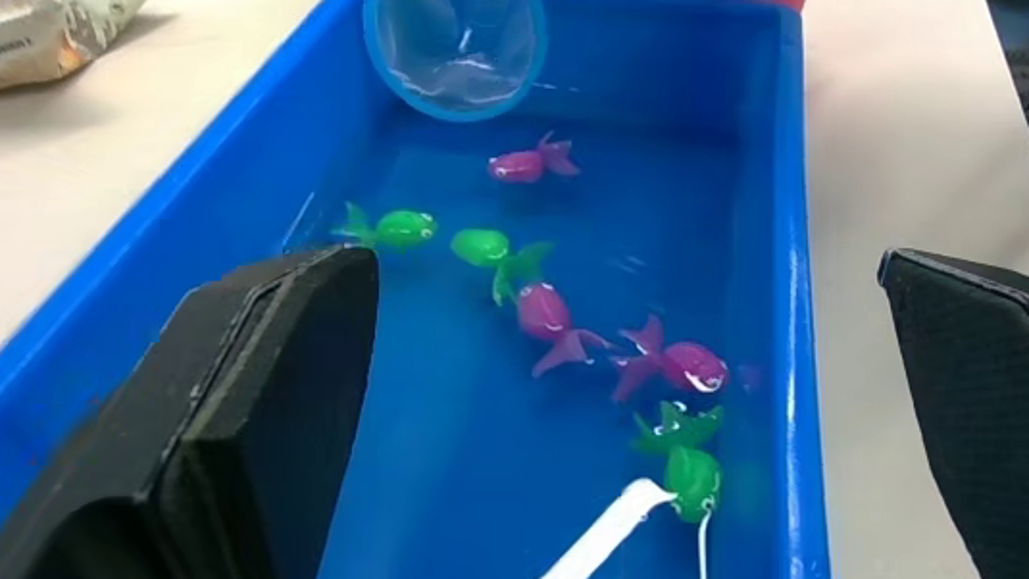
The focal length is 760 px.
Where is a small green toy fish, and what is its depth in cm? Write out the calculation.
Position in the image: (481, 245)
Opposite edges: (460, 258), (542, 278)
Span in the image = √((542 − 460)² + (278 − 258)²) = 84 px
Actual span ≈ 3.3 cm
Depth = focal length × actual span / span in the image = 760 × 3.3 / 84 = 29.9 cm
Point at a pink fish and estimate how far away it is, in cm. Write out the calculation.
Position in the image: (549, 156)
Opposite edges: (488, 166), (568, 153)
Span in the image = √((568 − 488)² + (166 − 153)²) = 81 px
Actual span ≈ 3.5 cm
Depth = focal length × actual span / span in the image = 760 × 3.5 / 81 = 32.8 cm
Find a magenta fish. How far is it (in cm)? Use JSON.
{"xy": [545, 320], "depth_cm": 25.5}
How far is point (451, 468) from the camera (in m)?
0.230
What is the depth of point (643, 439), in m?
0.232
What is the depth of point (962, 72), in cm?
44.4
